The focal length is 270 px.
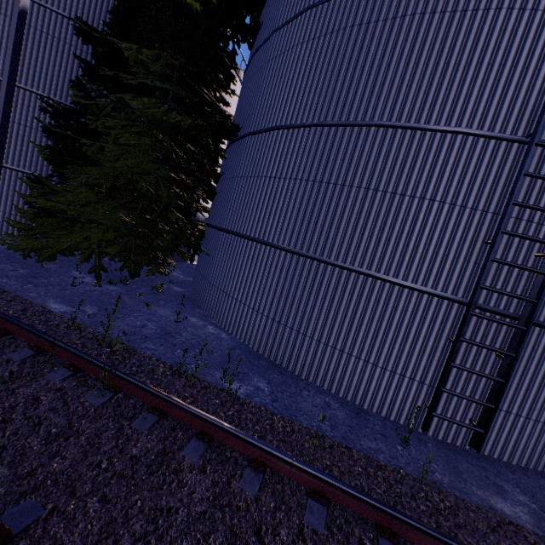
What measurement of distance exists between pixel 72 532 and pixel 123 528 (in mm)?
376

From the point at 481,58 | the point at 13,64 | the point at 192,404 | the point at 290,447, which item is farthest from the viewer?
the point at 13,64

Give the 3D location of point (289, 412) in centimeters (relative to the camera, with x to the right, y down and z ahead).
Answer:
(32, 255, 496)

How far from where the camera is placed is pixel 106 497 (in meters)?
2.57

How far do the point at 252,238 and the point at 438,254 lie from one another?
14.8 feet

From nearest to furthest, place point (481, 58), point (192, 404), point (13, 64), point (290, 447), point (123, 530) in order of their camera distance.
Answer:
1. point (123, 530)
2. point (290, 447)
3. point (192, 404)
4. point (481, 58)
5. point (13, 64)

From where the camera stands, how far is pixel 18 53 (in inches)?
253

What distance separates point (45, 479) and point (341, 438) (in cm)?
400

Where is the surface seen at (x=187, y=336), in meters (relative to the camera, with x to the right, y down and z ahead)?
(-2.14, 1.62, 6.87)

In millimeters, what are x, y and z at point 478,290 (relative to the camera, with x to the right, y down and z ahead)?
(3667, 326, 4859)

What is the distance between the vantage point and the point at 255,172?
7977 mm

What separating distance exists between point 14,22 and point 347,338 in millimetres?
10446

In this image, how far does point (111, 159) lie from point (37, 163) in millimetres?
5275

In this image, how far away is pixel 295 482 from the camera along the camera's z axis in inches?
131

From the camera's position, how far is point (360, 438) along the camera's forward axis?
15.7ft

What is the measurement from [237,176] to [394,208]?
202 inches

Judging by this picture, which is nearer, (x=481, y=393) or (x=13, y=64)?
(x=481, y=393)

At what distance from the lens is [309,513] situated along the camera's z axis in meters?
2.97

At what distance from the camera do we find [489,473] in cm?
486

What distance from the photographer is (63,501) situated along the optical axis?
2.44 meters

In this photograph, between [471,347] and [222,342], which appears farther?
[222,342]

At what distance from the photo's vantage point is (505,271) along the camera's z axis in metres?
5.11

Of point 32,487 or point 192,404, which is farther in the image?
point 192,404
